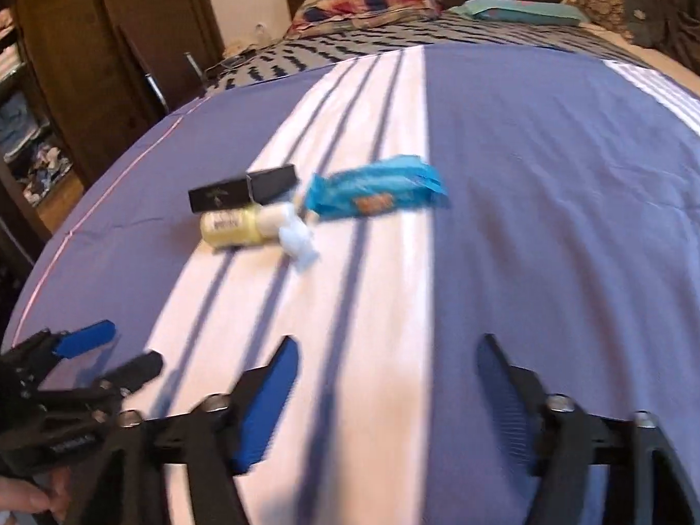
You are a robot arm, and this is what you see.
- A person stands across from the camera looking straight at it. To that person, is the yellow bottle near column 230, row 227 on the left or right side of the blue wrapper?
- Right.
- Which of the yellow bottle near column 230, row 227 or the blue wrapper would a right-to-left scan of the image pass over first?
- The blue wrapper.
